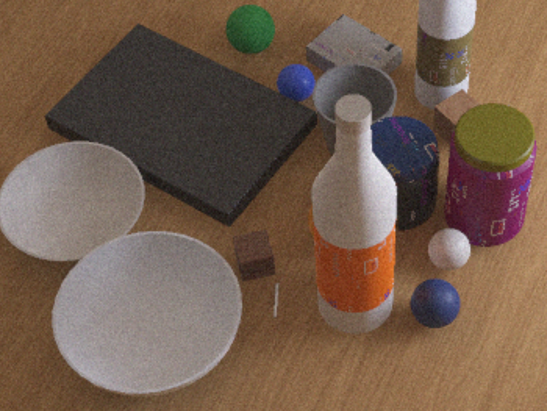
(1) What's the z-distance of the jar at [489, 174] from the camera? Roughly is fine. Answer in a sentence.
Solution: Its depth is about 1.2 meters.
(2) Measure how far the box at [185, 122] and the jar at [489, 174] are from each other. Roughly is fine. Tell me briefly.
Solution: Straight line: 0.4 meters.
(3) distance from camera to the bowl at [69, 200]? Roughly is fine. Tell me briefly.
Solution: About 1.4 meters from the camera.
